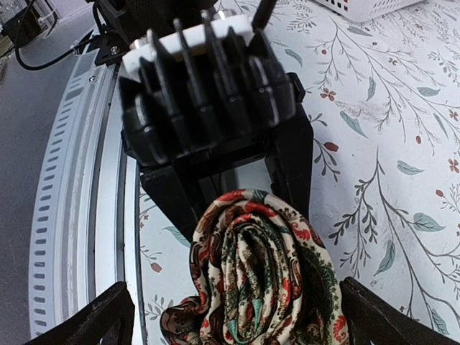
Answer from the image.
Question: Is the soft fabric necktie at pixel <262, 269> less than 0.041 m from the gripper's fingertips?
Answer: Yes.

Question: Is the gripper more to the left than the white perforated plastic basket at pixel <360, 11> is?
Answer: Yes.

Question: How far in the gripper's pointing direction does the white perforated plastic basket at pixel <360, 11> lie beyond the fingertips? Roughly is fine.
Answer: Approx. 21 cm.

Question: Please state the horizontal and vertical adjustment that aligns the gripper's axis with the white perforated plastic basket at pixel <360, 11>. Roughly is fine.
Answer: Right: 15 cm, up: 16 cm.

